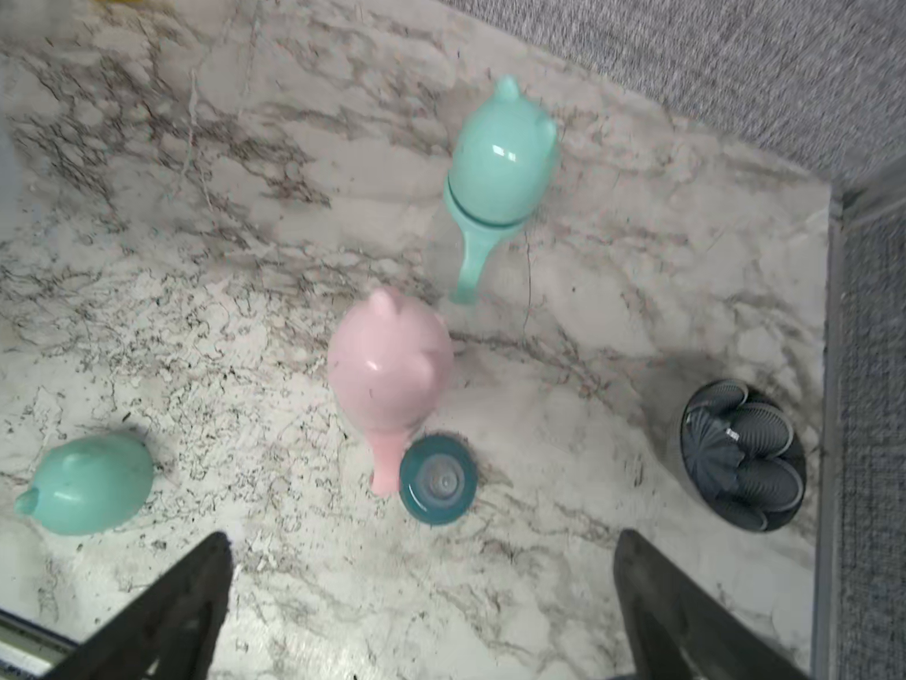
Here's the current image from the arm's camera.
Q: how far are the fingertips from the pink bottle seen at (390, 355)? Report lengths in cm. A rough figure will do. 9 cm.
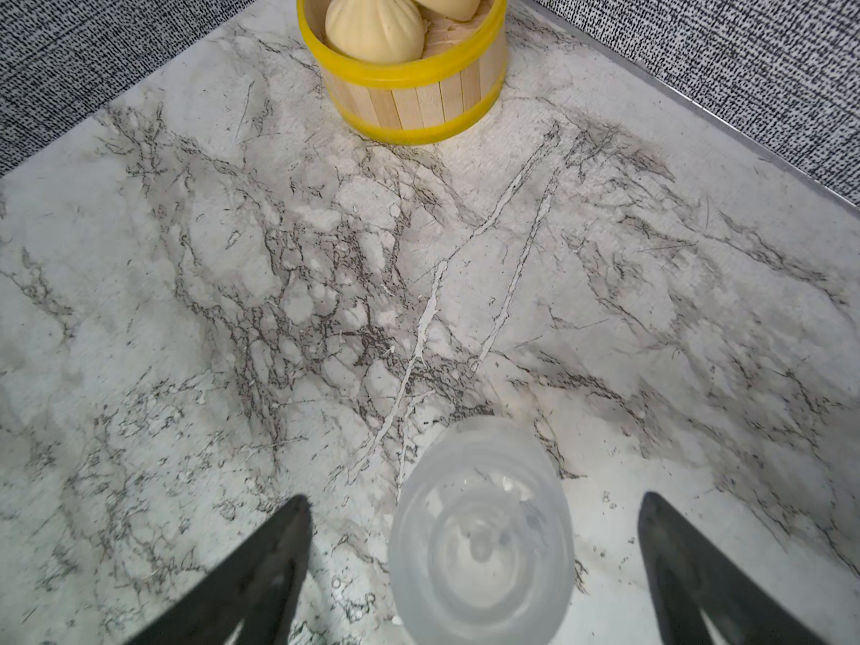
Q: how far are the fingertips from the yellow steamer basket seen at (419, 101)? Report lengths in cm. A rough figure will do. 27 cm.
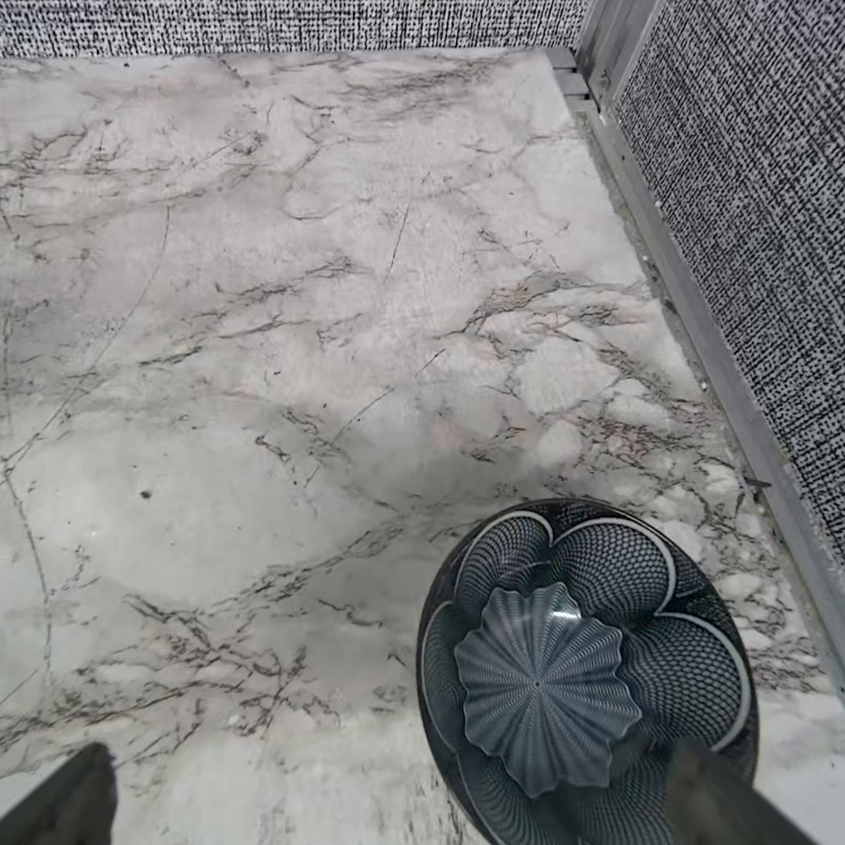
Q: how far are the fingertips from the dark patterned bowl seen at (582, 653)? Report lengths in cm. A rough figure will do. 15 cm.
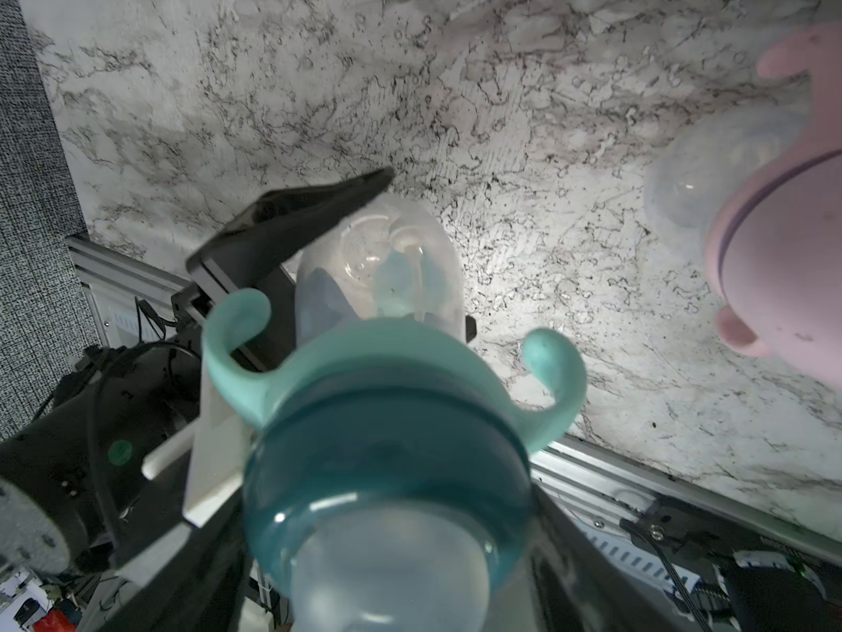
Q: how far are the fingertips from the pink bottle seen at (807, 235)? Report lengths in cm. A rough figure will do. 15 cm.
